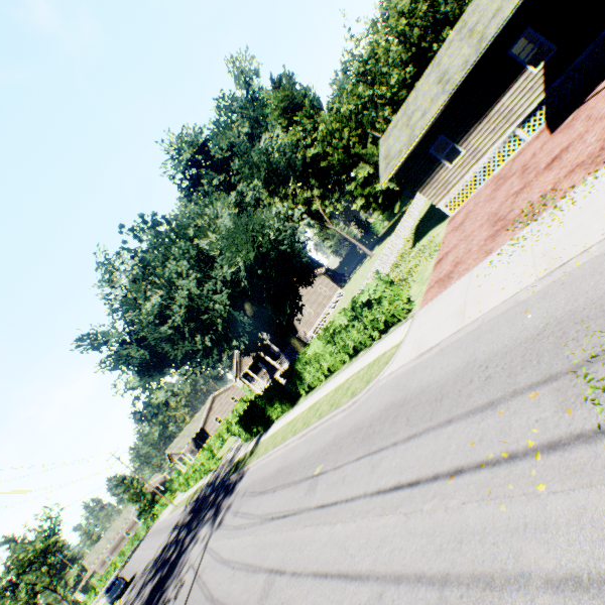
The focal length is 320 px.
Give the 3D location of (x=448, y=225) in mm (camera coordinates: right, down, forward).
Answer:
(8359, -4454, 18648)

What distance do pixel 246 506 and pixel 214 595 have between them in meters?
4.03

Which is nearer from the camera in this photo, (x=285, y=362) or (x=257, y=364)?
(x=285, y=362)

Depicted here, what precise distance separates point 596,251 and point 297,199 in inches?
1620

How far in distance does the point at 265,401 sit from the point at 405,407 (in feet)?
51.6

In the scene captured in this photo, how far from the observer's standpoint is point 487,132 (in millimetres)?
16515

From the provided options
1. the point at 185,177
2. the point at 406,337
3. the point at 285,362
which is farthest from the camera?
the point at 185,177

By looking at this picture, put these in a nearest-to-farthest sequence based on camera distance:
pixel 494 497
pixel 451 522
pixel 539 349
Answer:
pixel 494 497 → pixel 451 522 → pixel 539 349

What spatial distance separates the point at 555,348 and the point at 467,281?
5.38 metres

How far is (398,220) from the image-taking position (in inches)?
2068

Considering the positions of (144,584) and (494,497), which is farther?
(144,584)

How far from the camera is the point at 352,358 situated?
1677cm

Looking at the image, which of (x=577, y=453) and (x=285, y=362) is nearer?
(x=577, y=453)

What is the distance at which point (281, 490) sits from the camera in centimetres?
1228

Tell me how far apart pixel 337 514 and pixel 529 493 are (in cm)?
486

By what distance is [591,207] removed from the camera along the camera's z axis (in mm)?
7186

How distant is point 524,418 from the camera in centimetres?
498

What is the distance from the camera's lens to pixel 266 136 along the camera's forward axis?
48272mm

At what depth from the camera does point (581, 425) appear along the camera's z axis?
4.18 meters

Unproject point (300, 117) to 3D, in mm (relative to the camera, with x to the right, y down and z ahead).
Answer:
(-255, -25195, 43544)

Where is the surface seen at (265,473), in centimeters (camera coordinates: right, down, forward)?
(-184, 846, 1609)

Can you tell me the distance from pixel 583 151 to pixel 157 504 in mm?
77081

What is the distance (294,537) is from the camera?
28.7 ft
